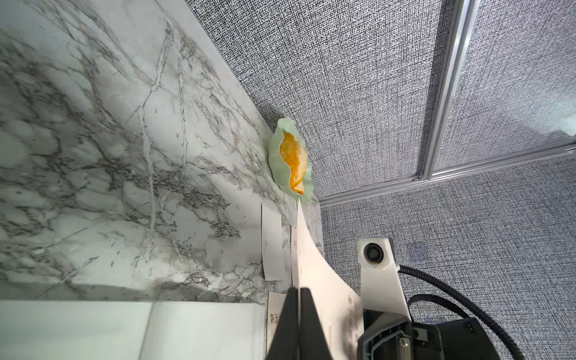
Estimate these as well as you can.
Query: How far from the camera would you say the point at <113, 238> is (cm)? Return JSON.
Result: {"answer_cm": 17.4}
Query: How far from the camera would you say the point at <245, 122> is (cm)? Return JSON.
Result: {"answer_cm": 44.0}
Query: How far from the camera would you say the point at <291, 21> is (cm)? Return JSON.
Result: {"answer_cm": 40.7}
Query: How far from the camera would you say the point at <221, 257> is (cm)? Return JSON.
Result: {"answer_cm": 28.7}
